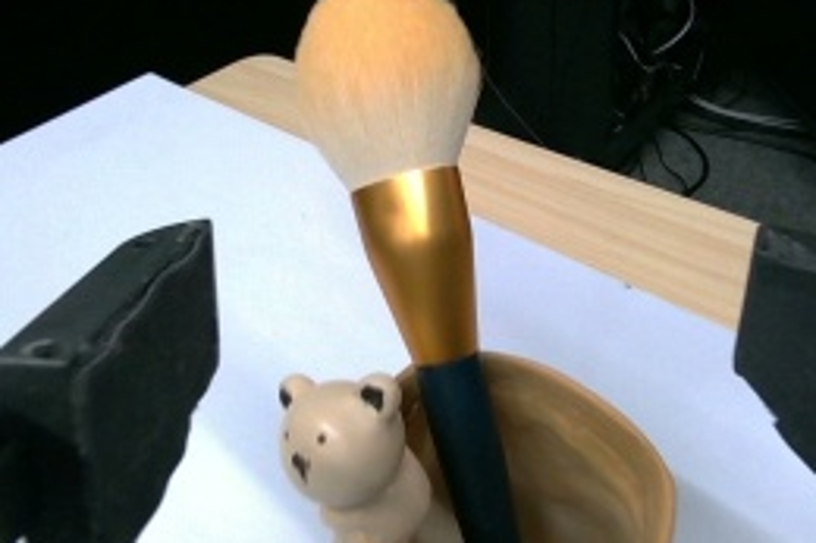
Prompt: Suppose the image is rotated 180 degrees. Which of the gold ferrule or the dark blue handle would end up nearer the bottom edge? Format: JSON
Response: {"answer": "the gold ferrule"}

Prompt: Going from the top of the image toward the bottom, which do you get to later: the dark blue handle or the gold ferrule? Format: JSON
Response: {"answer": "the dark blue handle"}

